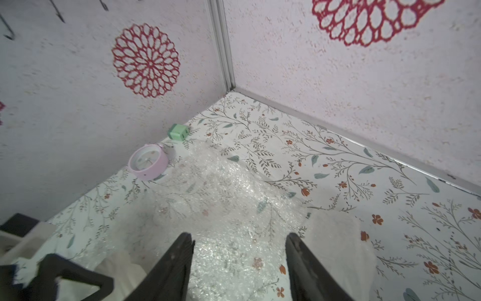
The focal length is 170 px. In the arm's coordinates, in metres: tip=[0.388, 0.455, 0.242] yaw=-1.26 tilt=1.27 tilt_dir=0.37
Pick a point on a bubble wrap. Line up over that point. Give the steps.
Bubble wrap: pixel (209, 200)
Going straight down, the gripper lands at: (264, 299)
Error right in the picture: about -0.099 m
Error up in the picture: about 0.149 m
Picture right, in the arm's axes = (cos(yaw), sin(yaw)) = (cos(-1.26), sin(-1.26)) = (0.306, -0.952)
Picture up, in the arm's axes = (-sin(yaw), cos(yaw)) = (0.952, 0.306)
Move = error right * picture right + error up * picture up = -0.099 * (0.306, -0.952) + 0.149 * (0.952, 0.306) = (0.112, 0.140) m
Goal = tip + move = (0.388, 0.455) + (0.112, 0.140) = (0.500, 0.595) m
Length of the move = sqrt(0.112^2 + 0.140^2) = 0.179 m
Lined up to begin with (within 0.02 m)? 0.179 >= 0.02, so no
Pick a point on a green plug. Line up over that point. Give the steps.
Green plug: pixel (179, 131)
Going straight down, the gripper lands at: (264, 299)
Error right in the picture: about -0.202 m
Error up in the picture: about 0.336 m
Picture right, in the arm's axes = (cos(yaw), sin(yaw)) = (cos(-1.26), sin(-1.26)) = (0.306, -0.952)
Picture up, in the arm's axes = (-sin(yaw), cos(yaw)) = (0.952, 0.306)
Move = error right * picture right + error up * picture up = -0.202 * (0.306, -0.952) + 0.336 * (0.952, 0.306) = (0.258, 0.295) m
Goal = tip + move = (0.388, 0.455) + (0.258, 0.295) = (0.646, 0.750) m
Length of the move = sqrt(0.258^2 + 0.295^2) = 0.392 m
Lined up to begin with (within 0.02 m)? 0.392 >= 0.02, so no
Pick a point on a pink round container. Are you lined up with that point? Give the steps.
Pink round container: pixel (147, 161)
Going straight down, the gripper lands at: (264, 299)
Error right in the picture: about -0.265 m
Error up in the picture: about 0.246 m
Picture right, in the arm's axes = (cos(yaw), sin(yaw)) = (cos(-1.26), sin(-1.26)) = (0.306, -0.952)
Picture up, in the arm's axes = (-sin(yaw), cos(yaw)) = (0.952, 0.306)
Move = error right * picture right + error up * picture up = -0.265 * (0.306, -0.952) + 0.246 * (0.952, 0.306) = (0.153, 0.328) m
Goal = tip + move = (0.388, 0.455) + (0.153, 0.328) = (0.541, 0.783) m
Length of the move = sqrt(0.153^2 + 0.328^2) = 0.362 m
Lined up (within 0.02 m)? 0.362 >= 0.02, so no
